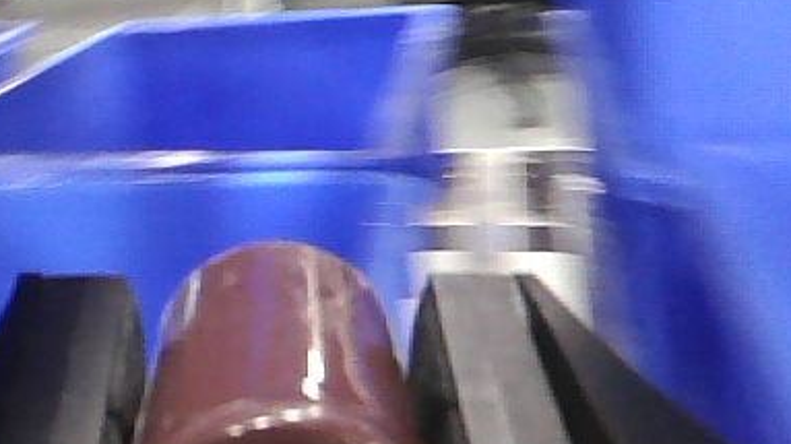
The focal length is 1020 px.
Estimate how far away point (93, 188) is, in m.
0.581
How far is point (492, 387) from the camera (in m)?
0.100
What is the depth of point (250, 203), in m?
0.562
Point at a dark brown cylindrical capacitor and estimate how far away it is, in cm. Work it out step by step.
Location: (275, 401)
Edges: (141, 419), (416, 419)
Size in pixels = 416 - 141 = 275 px
Physical size ~ 2.7 cm
Distance = focal length * physical size / size in pixels = 1020 * 2.7 / 275 = 10.0 cm
